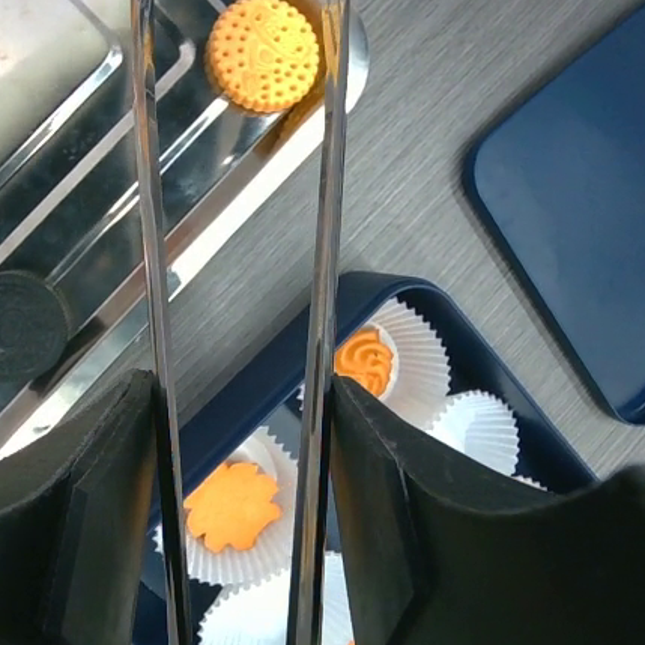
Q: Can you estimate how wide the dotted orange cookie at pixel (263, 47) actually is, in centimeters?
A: roughly 4.9 centimetres
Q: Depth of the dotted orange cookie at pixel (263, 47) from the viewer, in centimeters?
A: roughly 25.2 centimetres
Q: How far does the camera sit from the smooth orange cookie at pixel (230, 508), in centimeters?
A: roughly 26.6 centimetres
